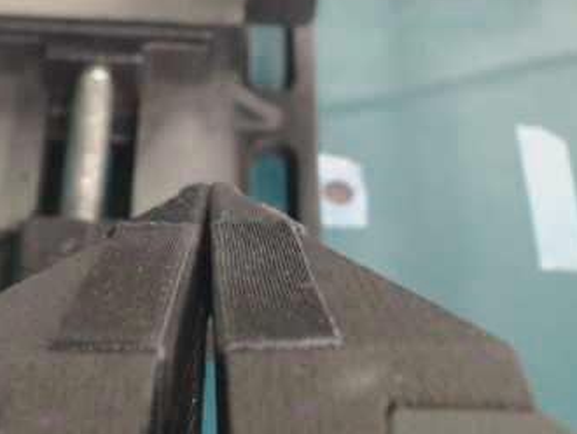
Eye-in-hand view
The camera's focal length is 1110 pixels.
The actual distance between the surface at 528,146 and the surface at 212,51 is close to 12.8 centimetres.
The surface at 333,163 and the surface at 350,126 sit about 1.9 centimetres from each other.
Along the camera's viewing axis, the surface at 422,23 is 45.0 centimetres out.
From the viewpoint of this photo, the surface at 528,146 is 42.4 centimetres away.
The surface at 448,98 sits 43.1 centimetres from the camera.
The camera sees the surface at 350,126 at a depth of 41.9 centimetres.
